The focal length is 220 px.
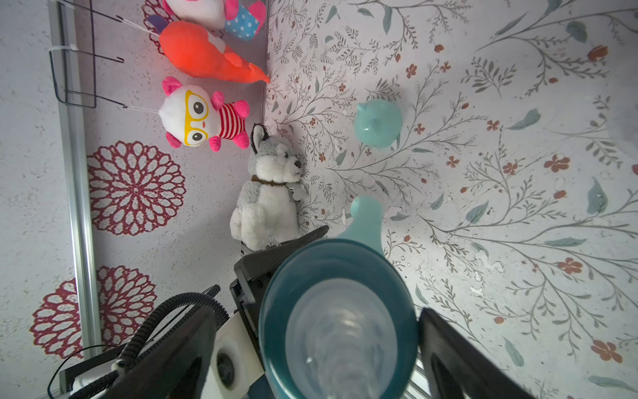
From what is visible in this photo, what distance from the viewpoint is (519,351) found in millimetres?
254

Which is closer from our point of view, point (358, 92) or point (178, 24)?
point (358, 92)

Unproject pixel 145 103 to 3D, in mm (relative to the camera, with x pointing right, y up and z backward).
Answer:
(-385, 193, -500)

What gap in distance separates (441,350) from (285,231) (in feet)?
1.416

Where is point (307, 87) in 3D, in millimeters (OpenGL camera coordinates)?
(-20, 215, -478)

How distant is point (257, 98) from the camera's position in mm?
606

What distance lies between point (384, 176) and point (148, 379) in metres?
0.347

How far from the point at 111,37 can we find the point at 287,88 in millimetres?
350

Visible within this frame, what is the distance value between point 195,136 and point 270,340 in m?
0.510

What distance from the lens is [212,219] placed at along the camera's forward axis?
66.8 cm

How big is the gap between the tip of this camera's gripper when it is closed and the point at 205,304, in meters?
0.175

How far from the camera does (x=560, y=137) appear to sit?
221mm

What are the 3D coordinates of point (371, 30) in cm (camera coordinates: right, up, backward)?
(8.9, 25.2, -36.4)

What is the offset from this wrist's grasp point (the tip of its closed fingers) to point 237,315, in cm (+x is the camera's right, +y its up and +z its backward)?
(-6.8, -4.5, -9.4)

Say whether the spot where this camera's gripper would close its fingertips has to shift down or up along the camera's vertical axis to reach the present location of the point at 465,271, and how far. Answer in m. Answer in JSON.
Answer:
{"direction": "down", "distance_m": 0.041}

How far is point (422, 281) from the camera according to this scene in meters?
0.328

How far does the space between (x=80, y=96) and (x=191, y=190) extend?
0.270m

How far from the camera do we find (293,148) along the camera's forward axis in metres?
0.521

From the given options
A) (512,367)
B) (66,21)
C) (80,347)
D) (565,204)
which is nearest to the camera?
(565,204)

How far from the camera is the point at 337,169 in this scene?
43.1 centimetres

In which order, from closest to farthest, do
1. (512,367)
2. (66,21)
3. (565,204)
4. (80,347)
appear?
1. (565,204)
2. (512,367)
3. (66,21)
4. (80,347)

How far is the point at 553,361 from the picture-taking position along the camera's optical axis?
235 millimetres

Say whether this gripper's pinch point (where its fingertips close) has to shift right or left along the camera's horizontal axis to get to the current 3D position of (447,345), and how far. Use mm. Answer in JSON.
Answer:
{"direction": "right", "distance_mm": 44}

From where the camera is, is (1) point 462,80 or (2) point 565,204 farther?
(1) point 462,80

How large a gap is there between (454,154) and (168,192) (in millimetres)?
627

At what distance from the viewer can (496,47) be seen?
0.828ft

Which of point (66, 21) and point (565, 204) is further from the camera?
point (66, 21)
